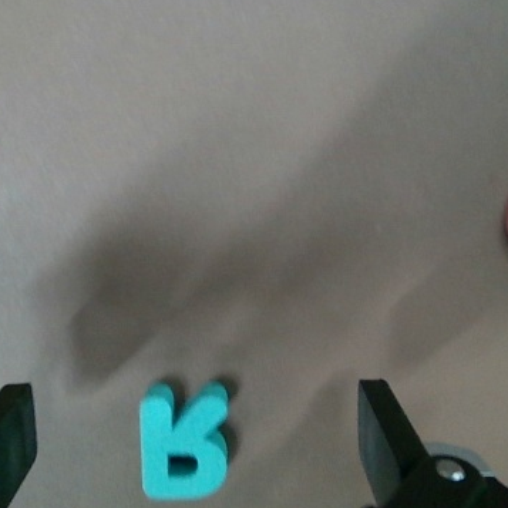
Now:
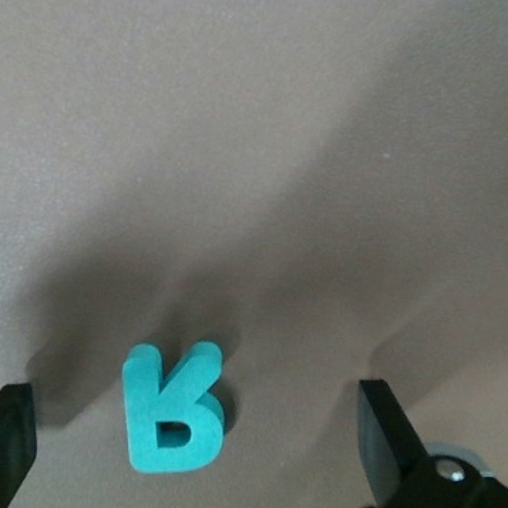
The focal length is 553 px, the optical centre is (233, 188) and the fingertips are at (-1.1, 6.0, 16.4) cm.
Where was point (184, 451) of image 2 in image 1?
[191, 481]
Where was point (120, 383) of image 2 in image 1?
[137, 419]
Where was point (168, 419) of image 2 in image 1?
[179, 453]
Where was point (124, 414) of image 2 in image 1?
[139, 446]
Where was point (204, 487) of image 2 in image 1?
out of view
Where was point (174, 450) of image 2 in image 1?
[183, 480]
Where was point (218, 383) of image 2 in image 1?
[223, 421]
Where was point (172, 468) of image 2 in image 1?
[181, 496]
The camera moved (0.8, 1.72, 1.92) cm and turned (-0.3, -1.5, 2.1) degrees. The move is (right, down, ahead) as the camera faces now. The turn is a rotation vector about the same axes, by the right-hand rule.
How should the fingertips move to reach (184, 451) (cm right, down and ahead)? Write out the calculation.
Match in image 1: (191, 481)
Lens distortion: small
Without the rotation = (191, 481) rotated by (0.3, 1.5, -2.1) degrees = (216, 478)
Parallax in x = 216 - 184 = 32 px
Pixels from centre = 216 - 233 = -17 px
Depth = (focal length * move right - pixels from centre * move ahead) / parallax = (553 * 0.8 - (-17) * 1.92) / 32 = (442.4 - (-32.64)) / 32 = 475.04 / 32 = 14.8 cm
Right of the camera = (x - centre x) * depth / focal length = (184 - 233) * 14.8 / 553 = -1.3 cm
Down from the camera = (y - centre y) * depth / focal length = (451 - 188) * 14.8 / 553 = 7.0 cm
Offset = (right, down, depth) - fingertips = (-1.3, 7.0, 14.8) - (-1.1, 6.0, 16.4) = (-0.2, 1.0, -1.6) cm
Would closing now pinch that exact spot? yes
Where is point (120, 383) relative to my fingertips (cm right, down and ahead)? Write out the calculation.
Match in image 1: (137, 419)
Lens distortion: small
Without the rotation = (137, 419) rotated by (0.3, 1.5, -2.1) degrees = (160, 418)
Parallax in x = 160 - 120 = 40 px
Pixels from centre = 160 - 233 = -73 px
Depth = (focal length * move right - pixels from centre * move ahead) / parallax = (553 * 0.8 - (-73) * 1.92) / 40 = (442.4 - (-140.16)) / 40 = 582.56 / 40 = 14.6 cm
Right of the camera = (x - centre x) * depth / focal length = (120 - 233) * 14.6 / 553 = -3.0 cm
Down from the camera = (y - centre y) * depth / focal length = (383 - 188) * 14.6 / 553 = 5.1 cm
Offset = (right, down, depth) - fingertips = (-3.0, 5.1, 14.6) - (-1.1, 6.0, 16.4) = (-1.9, -0.9, -1.8) cm
Would closing now pinch that exact spot? maybe
